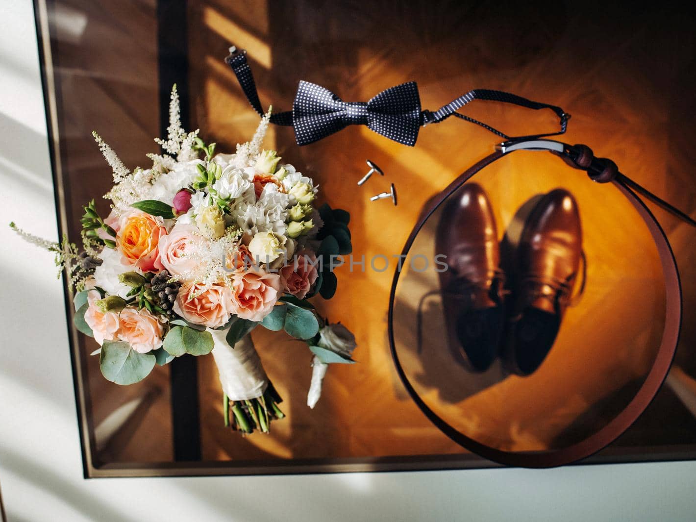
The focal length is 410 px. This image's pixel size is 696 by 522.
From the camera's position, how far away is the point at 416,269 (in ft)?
2.56

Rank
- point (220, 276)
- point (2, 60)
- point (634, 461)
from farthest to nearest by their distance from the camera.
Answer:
point (634, 461) → point (2, 60) → point (220, 276)

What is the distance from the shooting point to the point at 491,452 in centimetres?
73

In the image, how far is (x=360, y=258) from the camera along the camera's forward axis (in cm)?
77

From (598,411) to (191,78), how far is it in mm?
998

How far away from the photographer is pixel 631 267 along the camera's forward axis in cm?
80

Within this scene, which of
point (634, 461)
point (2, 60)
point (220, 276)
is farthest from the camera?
point (634, 461)

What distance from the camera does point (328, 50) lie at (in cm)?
72

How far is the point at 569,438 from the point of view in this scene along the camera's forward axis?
32.5 inches

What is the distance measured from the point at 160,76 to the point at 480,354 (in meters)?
0.78

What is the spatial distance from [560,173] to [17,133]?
99 centimetres

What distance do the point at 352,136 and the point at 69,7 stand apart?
1.75 feet

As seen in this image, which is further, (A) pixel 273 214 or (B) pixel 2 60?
(B) pixel 2 60

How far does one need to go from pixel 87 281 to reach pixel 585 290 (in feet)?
2.84

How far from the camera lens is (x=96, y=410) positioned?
0.77 metres

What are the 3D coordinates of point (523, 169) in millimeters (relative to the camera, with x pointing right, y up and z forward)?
(323, 170, 769)

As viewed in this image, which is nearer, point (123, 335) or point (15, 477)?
point (123, 335)

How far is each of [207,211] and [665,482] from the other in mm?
998

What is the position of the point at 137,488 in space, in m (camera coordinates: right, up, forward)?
(-0.42, -0.45, 0.79)

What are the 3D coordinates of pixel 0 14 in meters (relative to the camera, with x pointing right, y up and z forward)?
(-0.60, 0.42, 0.68)

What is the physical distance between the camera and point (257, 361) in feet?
2.27

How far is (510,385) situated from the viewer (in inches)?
31.9

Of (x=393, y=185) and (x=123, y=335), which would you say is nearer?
(x=123, y=335)
